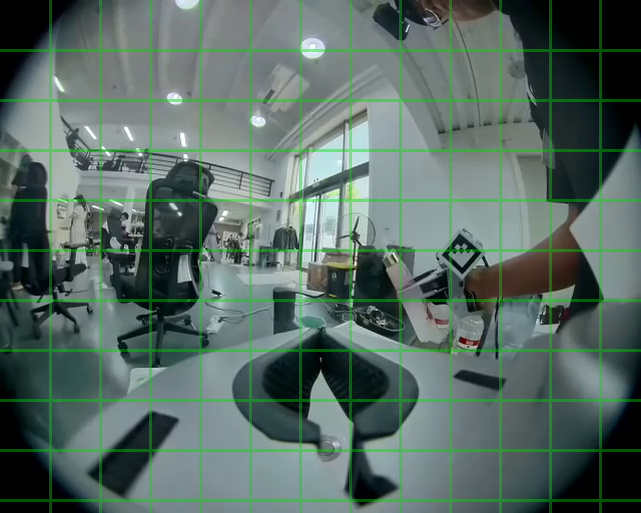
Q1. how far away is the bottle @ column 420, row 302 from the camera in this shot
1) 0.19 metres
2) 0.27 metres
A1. 2) 0.27 metres

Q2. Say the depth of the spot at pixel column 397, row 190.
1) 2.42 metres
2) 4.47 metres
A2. 1) 2.42 metres

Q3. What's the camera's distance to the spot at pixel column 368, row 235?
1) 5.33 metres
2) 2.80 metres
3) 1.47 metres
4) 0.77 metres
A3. 2) 2.80 metres

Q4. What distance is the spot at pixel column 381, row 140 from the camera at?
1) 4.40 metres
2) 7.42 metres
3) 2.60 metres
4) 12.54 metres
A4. 3) 2.60 metres

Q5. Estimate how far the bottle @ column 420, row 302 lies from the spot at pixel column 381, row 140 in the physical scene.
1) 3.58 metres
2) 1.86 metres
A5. 1) 3.58 metres

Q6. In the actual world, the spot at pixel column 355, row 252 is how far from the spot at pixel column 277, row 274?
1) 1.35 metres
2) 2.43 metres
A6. 2) 2.43 metres

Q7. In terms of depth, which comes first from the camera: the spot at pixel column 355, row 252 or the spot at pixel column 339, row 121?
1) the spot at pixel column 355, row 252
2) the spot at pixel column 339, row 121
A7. 1) the spot at pixel column 355, row 252

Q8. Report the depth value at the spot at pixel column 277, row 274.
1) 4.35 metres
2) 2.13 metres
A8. 1) 4.35 metres

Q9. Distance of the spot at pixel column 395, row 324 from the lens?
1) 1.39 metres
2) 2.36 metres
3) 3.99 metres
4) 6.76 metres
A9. 1) 1.39 metres

